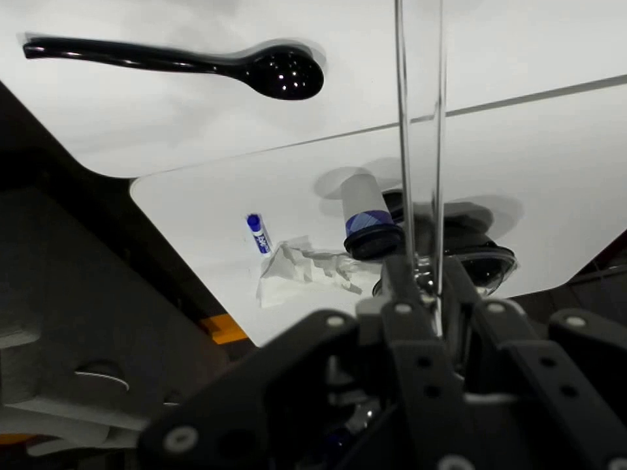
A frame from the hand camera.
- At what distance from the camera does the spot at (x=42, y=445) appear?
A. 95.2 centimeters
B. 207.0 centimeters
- B
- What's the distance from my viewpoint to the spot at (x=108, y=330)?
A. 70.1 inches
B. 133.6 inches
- A
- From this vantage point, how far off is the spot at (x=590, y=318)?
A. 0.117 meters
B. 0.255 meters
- A
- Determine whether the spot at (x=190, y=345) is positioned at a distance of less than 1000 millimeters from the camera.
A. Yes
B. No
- B
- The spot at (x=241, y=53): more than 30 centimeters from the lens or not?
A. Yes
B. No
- A
